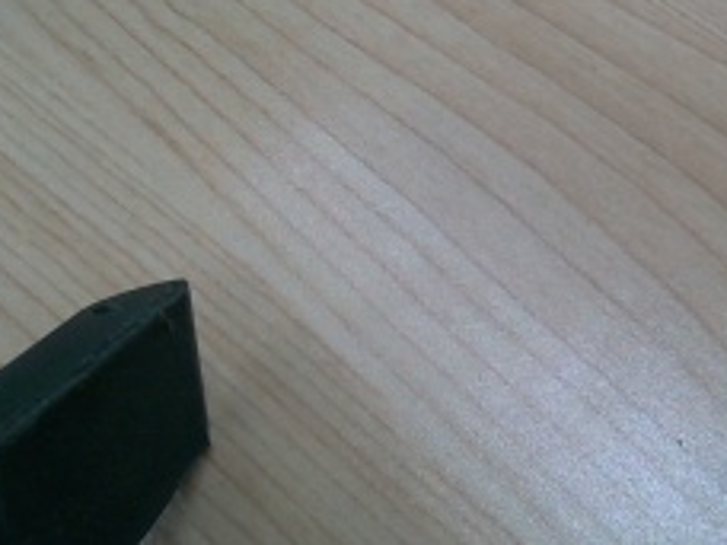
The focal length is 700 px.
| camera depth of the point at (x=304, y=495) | 3.8 in. |
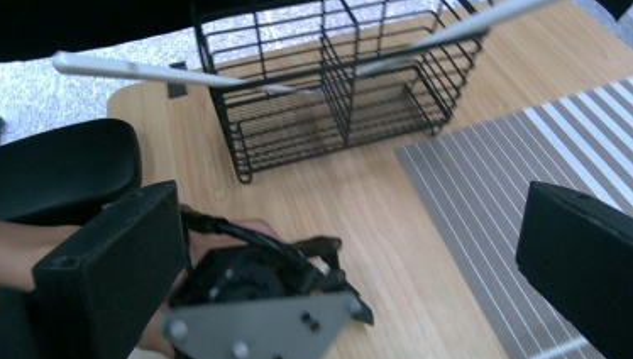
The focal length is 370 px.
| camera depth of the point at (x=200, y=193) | 13.4 in. |
